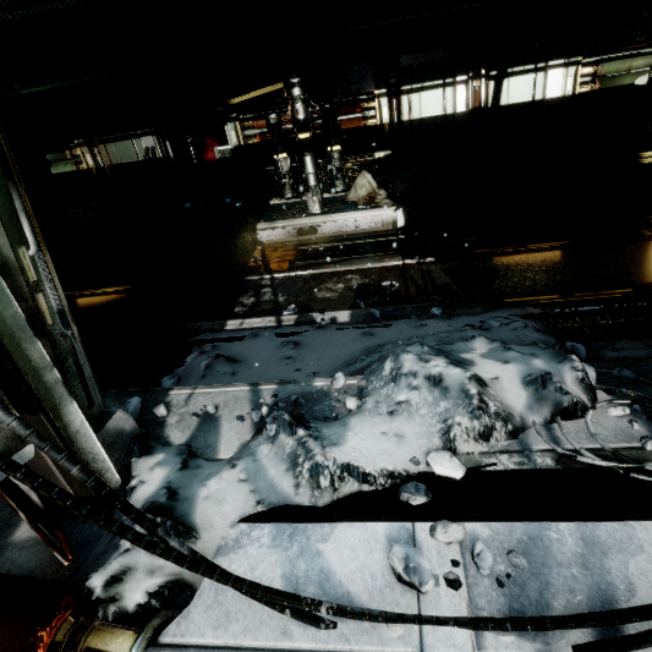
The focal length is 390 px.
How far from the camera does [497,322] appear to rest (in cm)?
387

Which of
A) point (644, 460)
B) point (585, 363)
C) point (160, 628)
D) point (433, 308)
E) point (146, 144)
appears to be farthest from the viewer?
point (146, 144)

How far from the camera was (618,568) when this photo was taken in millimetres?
1572

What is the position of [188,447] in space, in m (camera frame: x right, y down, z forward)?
(-0.89, 0.79, 2.63)

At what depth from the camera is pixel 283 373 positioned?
380 cm

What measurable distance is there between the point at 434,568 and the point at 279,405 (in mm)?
1460

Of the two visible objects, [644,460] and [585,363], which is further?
[585,363]

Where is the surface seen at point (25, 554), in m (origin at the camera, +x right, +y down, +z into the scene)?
(-1.48, 1.13, 2.04)

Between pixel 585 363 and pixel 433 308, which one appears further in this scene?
pixel 433 308

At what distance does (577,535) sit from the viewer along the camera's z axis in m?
1.71

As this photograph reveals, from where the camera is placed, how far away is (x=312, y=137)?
7503 mm

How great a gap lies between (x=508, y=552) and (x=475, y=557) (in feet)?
0.50

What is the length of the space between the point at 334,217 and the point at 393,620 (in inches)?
277

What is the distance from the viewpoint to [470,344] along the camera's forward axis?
3.12 metres

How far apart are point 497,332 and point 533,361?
1.11 metres

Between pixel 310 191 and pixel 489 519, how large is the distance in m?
7.16

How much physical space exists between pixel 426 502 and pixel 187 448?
155 centimetres

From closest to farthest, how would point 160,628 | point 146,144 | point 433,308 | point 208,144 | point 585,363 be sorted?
point 160,628 < point 585,363 < point 433,308 < point 146,144 < point 208,144

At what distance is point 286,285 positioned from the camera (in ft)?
19.8

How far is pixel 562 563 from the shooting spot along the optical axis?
5.34ft

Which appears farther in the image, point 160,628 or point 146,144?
point 146,144

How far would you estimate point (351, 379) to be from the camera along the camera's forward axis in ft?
9.74

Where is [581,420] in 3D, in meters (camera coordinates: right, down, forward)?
(1.51, 0.55, 2.25)
